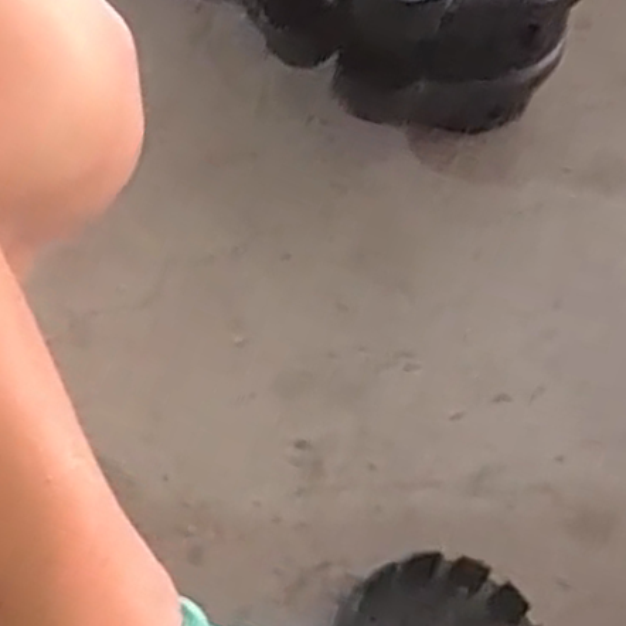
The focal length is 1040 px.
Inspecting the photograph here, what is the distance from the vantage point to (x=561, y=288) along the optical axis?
0.856 metres

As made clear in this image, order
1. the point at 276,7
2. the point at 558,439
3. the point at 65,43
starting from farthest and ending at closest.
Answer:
the point at 276,7 → the point at 558,439 → the point at 65,43

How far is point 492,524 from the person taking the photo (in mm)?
763

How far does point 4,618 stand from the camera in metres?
0.284

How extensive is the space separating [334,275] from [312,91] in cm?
18.2

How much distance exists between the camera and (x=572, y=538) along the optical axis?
764 millimetres

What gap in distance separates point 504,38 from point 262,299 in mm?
278

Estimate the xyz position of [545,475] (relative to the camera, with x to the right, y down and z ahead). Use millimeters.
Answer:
(168, 117, 784)

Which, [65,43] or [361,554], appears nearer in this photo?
[65,43]

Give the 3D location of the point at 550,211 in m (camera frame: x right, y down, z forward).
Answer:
(0.198, -0.086, 0.893)

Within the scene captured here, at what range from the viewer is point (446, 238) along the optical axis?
864mm

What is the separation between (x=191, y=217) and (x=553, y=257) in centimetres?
29.8

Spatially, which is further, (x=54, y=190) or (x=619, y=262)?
(x=619, y=262)

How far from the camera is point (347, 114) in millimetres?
901

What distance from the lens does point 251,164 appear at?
89.2 centimetres

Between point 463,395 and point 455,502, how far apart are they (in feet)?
0.270

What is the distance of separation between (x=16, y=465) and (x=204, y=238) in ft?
1.908

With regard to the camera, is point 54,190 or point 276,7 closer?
point 54,190

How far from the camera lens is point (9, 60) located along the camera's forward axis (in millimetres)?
336

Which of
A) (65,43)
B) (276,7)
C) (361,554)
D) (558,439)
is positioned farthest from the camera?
(276,7)

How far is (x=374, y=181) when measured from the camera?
2.907ft

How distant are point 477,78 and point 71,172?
57.1 cm

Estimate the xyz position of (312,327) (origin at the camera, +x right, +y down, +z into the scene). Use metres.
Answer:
(-0.001, 0.011, 0.820)
